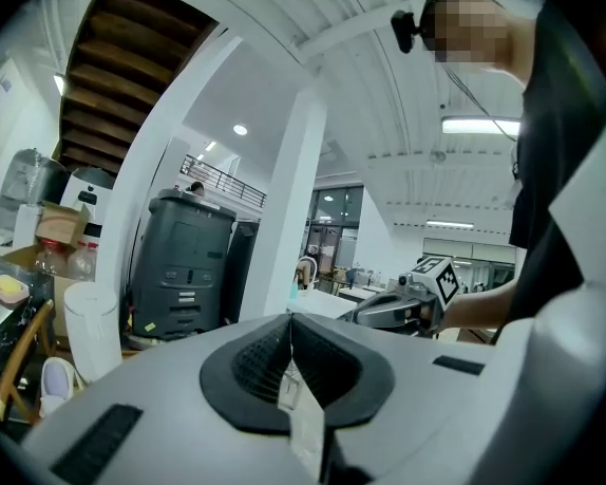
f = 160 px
Looking through the camera, pixel 149,172 is about 107 cm away.
From the viewpoint of this photo, pixel 155,257 is 67 cm away.
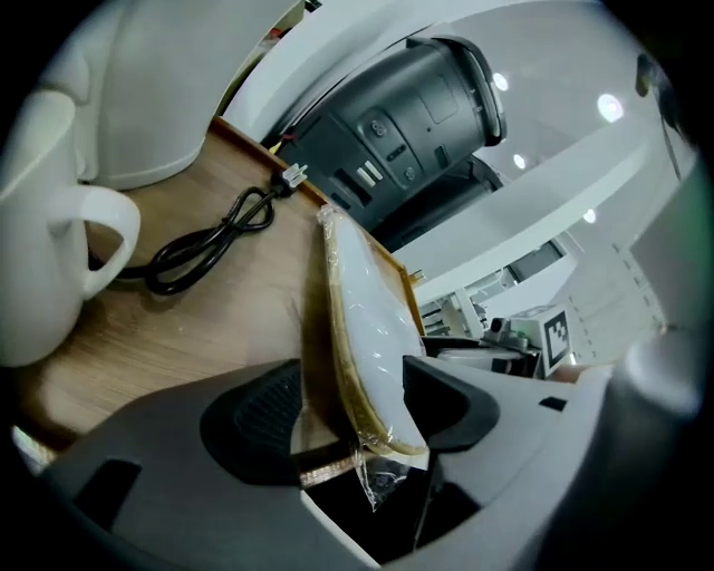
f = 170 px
Looking through the camera, pixel 463,172 is about 82 cm away.
From the viewpoint of this photo, pixel 298,134 is 50 cm away.
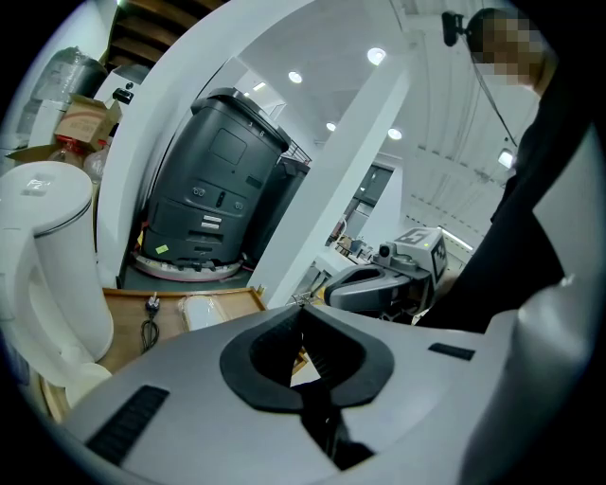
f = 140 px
Looking through the camera, pixel 329,130 is about 458 cm away.
From the viewpoint of this photo, pixel 383,173 is 562 cm away.
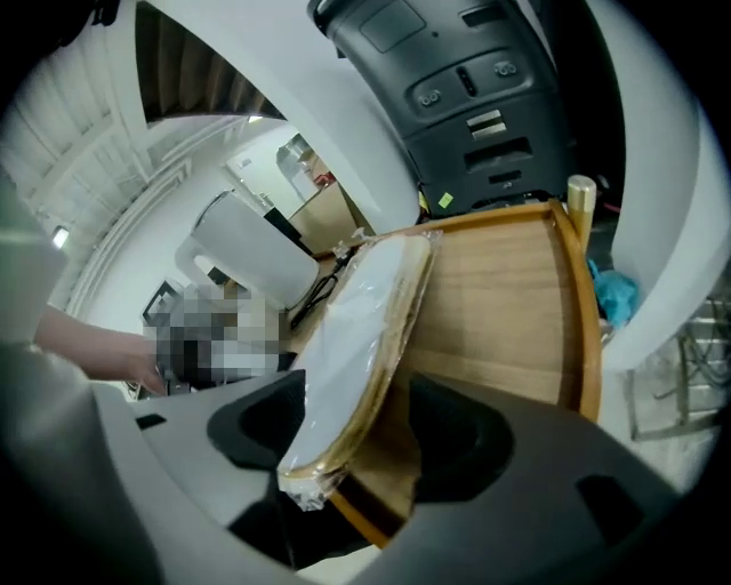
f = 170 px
Looking through the camera, pixel 288,322 is about 33 cm away.
From the viewpoint of this photo, pixel 300,331 is 28 cm away.
